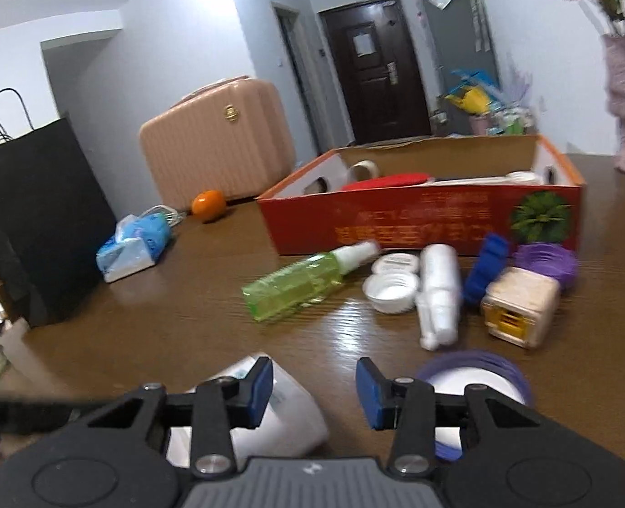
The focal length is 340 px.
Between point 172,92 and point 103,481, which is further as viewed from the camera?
point 172,92

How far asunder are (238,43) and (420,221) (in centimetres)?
287.3

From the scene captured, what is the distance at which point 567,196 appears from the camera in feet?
0.71

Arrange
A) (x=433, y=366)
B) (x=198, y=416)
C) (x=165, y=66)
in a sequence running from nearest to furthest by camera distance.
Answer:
(x=198, y=416) → (x=433, y=366) → (x=165, y=66)

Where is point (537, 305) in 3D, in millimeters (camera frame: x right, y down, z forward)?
(137, 28, 172)

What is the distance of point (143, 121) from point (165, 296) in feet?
11.37

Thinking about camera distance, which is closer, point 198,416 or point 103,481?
point 103,481

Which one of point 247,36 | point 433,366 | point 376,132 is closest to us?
point 433,366

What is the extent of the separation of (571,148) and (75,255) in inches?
67.80

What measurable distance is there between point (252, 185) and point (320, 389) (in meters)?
0.50

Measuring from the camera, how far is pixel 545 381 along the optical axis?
6.13 inches

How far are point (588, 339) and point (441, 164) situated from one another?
13.90 inches

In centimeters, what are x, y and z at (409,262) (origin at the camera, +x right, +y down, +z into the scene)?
(8.5, 0.7, 29.2)

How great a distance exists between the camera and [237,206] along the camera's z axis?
66.1 cm

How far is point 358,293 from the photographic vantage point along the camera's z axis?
289 mm

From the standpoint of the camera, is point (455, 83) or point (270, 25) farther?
point (270, 25)

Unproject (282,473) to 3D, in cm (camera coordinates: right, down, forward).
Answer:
(-0.6, 4.1, 5.4)

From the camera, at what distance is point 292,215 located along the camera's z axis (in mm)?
354

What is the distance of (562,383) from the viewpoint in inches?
5.87

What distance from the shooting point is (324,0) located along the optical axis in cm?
376.8

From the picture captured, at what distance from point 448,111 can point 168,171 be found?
280.4 cm

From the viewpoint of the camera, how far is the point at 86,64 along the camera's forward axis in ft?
9.49

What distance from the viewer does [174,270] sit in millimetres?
461
